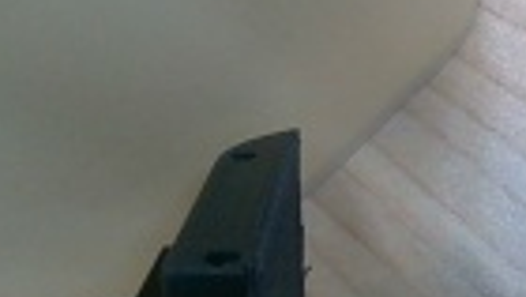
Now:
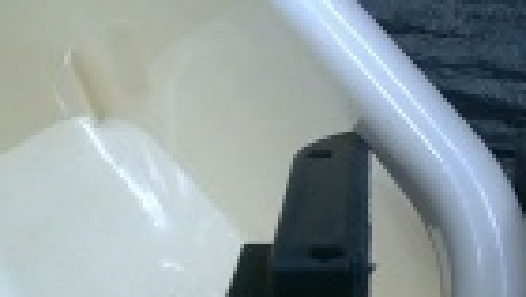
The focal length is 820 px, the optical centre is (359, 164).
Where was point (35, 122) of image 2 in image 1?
out of view
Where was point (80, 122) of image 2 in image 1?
out of view
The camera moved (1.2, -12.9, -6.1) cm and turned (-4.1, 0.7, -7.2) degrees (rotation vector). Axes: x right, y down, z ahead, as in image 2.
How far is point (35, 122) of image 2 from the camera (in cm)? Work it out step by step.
Match in image 1: out of view, so can't triangulate
Estimated depth ≈ 25.0 cm
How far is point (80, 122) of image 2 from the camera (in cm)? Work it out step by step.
Match in image 1: out of view, so can't triangulate
Estimated depth ≈ 25.4 cm
